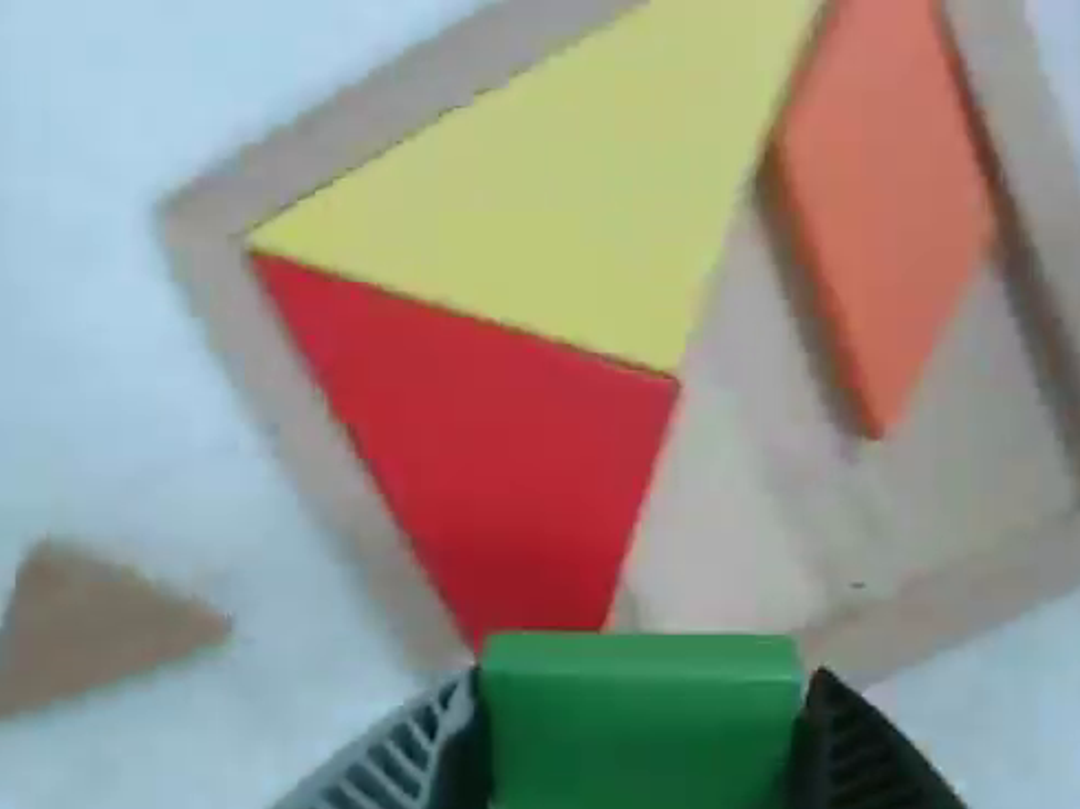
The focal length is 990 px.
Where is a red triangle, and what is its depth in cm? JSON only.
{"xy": [501, 452], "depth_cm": 15.5}
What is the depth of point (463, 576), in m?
0.16
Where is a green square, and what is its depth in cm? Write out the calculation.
Location: (638, 772)
Endpoints: (491, 772), (793, 776)
Span in pixels = sqrt((793 - 491)^2 + (776 - 772)^2) = 302 px
Physical span: about 3.6 cm
Distance = focal length * physical span / span in pixels = 990 * 3.6 / 302 = 11.8 cm
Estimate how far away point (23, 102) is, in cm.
15.5
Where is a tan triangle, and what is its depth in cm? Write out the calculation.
Location: (87, 627)
Endpoints: (55, 540), (105, 684)
Span in pixels = sqrt((105 - 55)^2 + (684 - 540)^2) = 152 px
Physical span: about 2.6 cm
Distance = focal length * physical span / span in pixels = 990 * 2.6 / 152 = 16.9 cm
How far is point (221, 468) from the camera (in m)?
0.17
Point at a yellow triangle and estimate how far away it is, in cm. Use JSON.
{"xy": [556, 188], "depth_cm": 14.5}
